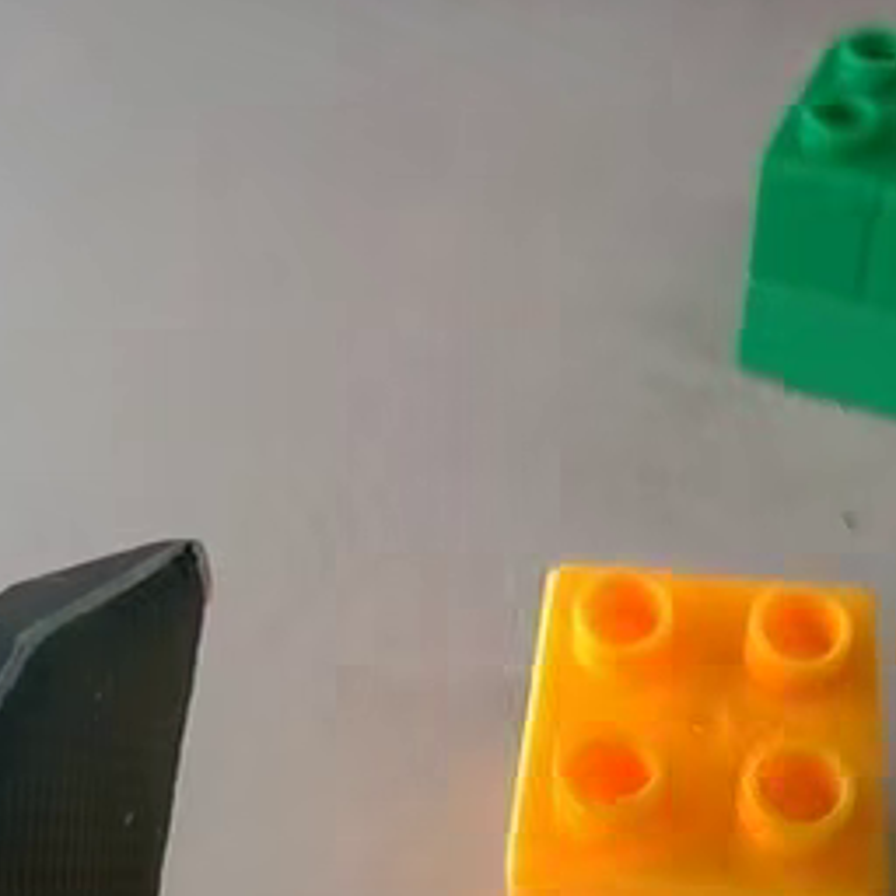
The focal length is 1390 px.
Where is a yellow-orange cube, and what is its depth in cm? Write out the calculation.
Pixel: (698, 799)
Edge pixels: (515, 790), (888, 823)
Apparent span = √((888 − 515)² + (823 − 790)²) = 374 px
Physical span ≈ 3.0 cm
Distance = focal length × physical span / apparent span = 1390 × 3.0 / 374 = 11.1 cm
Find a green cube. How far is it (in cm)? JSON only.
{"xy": [894, 229], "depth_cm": 16.8}
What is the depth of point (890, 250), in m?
0.170
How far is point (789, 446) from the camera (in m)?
0.181
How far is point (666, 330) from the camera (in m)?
0.194
